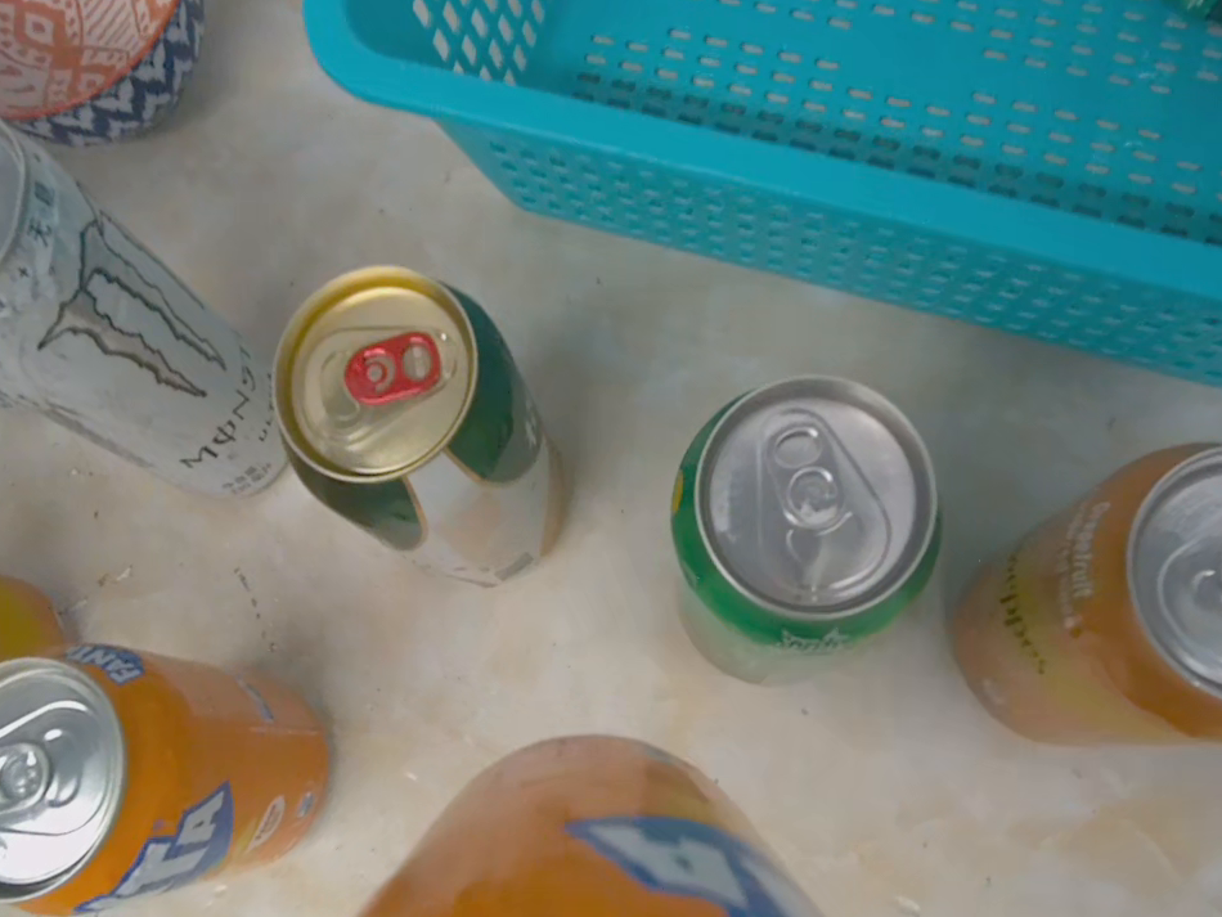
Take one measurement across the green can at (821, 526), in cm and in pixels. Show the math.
Real size ≈ 5.9 cm
Edges: (674, 540), (938, 515)
Apparent size = sqrt((938 - 674)^2 + (540 - 515)^2) = 265 px
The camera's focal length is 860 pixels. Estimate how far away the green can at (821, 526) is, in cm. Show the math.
Depth = focal length * real size / apparent size = 860 * 5.9 / 265 = 19.1 cm
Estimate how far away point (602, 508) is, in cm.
31.7
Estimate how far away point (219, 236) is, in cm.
35.8
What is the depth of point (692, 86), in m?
0.343
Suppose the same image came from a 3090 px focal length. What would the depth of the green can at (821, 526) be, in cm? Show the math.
Depth = focal length * real size / apparent size = 3090 * 5.9 / 265 = 68.8 cm
